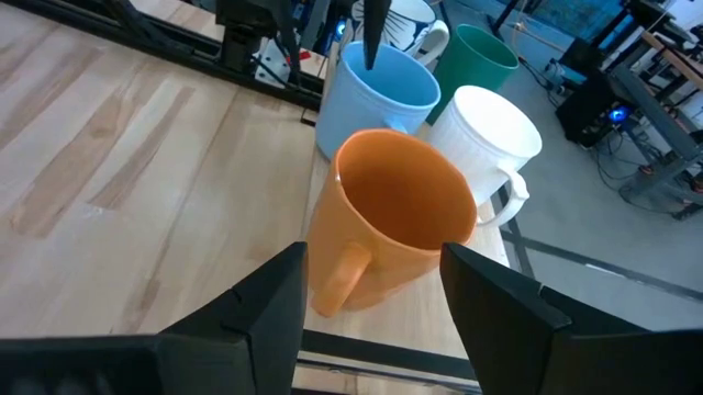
1. Determine which of the faceted orange mug and the light blue cup at [363, 91] is closer to the gripper's fingertips and name it.
the faceted orange mug
2. In this view, are the fingertips located to the right of the white cup at [484, 135]? Return a boolean.
false
3. To bring the white cup at [484, 135] over to the faceted orange mug, does the robot need to move it down or up in the image?
down
4. Moving 8 cm along the pointing direction, do the gripper's fingertips overshoot the white cup at [484, 135]? Return a boolean.
false
